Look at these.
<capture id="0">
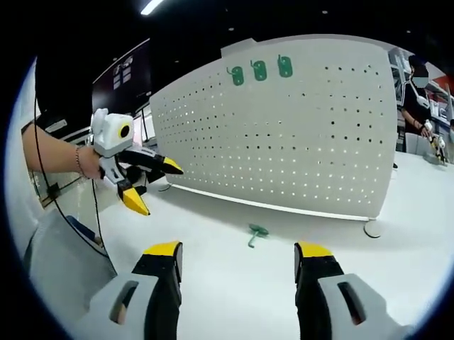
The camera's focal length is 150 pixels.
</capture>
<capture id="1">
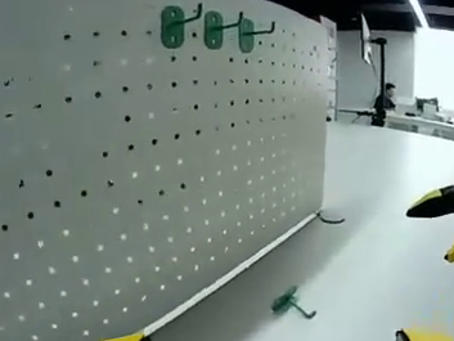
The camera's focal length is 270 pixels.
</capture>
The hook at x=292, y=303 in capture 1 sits 0.294 m from the camera.
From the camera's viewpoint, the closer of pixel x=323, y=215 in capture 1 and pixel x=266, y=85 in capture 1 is pixel x=266, y=85 in capture 1.
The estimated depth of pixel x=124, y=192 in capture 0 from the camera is 0.170 m.
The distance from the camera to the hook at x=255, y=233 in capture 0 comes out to 0.281 m.
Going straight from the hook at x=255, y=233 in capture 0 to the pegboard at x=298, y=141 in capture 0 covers 0.198 m.
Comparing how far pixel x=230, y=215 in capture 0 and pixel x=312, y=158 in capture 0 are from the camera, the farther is pixel x=230, y=215 in capture 0.
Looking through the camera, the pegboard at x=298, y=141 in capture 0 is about 0.268 m away.
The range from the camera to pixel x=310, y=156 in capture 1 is 0.464 m.
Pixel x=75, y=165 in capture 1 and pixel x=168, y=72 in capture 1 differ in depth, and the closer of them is pixel x=75, y=165 in capture 1.
